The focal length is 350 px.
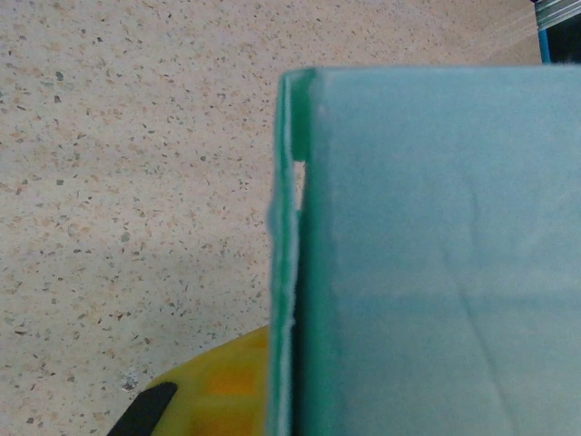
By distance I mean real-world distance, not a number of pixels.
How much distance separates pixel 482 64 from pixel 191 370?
513mm

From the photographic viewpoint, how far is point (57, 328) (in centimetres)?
15.9

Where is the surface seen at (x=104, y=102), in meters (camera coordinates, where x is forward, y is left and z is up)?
(0.181, 0.096, 0.059)

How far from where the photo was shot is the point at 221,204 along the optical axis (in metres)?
0.21

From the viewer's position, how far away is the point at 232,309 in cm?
21.1

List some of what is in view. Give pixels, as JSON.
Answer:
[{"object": "card", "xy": [436, 254]}]

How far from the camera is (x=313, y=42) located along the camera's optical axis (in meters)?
0.27

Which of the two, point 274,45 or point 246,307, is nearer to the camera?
point 246,307

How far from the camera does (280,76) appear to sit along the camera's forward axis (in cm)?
24.9

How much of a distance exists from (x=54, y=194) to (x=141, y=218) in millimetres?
40

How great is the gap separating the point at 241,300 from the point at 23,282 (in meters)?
0.11

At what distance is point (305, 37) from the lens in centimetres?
26.9

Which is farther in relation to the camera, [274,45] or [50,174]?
[274,45]

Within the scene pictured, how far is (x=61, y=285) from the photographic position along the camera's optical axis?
0.16m

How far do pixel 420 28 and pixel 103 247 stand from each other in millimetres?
369

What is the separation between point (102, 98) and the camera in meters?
0.18

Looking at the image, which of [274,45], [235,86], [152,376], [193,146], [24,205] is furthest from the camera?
[274,45]

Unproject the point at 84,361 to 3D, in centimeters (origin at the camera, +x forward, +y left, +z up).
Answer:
(16.4, 9.6, -6.8)
